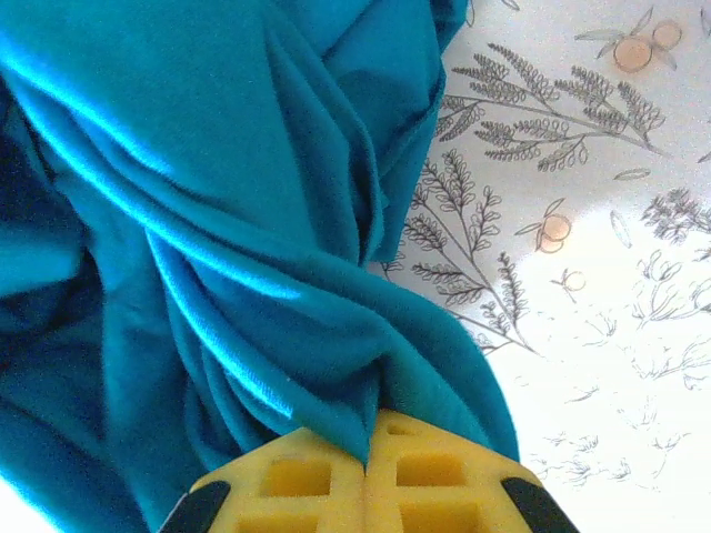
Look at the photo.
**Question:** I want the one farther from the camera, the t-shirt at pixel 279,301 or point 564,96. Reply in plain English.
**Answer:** Point 564,96 is further away.

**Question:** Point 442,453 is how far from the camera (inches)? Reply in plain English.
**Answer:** About 3 inches from the camera.

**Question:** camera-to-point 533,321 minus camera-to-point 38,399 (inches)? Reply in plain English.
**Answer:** Around 2 inches deeper.

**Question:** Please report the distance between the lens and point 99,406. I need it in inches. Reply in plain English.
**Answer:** I'd say 4 inches.

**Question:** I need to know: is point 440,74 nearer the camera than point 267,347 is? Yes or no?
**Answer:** No.

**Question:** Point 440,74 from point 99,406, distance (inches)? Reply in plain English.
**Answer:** Somewhere around 5 inches.

